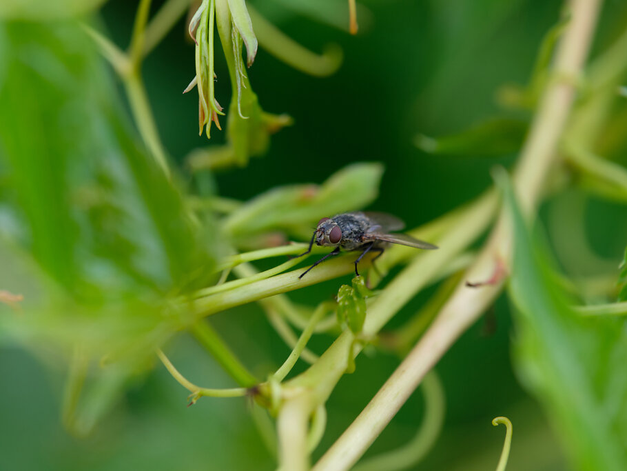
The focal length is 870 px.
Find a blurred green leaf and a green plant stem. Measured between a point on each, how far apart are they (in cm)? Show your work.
Blurred green leaf: pixel (307, 201), depth ≈ 6.2 cm
Green plant stem: pixel (273, 286), depth ≈ 4.7 cm
Difference in the image plane ≈ 0.5 cm
Depth difference = 6.2 - 4.7 = 1.5 cm
Distance = √(difference in the image plane² + depth difference²) = √(0.5² + 1.5²) = 1.6 cm
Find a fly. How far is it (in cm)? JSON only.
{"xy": [360, 236], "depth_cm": 6.5}
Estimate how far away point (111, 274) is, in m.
0.041
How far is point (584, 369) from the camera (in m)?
0.039
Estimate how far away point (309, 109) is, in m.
0.087
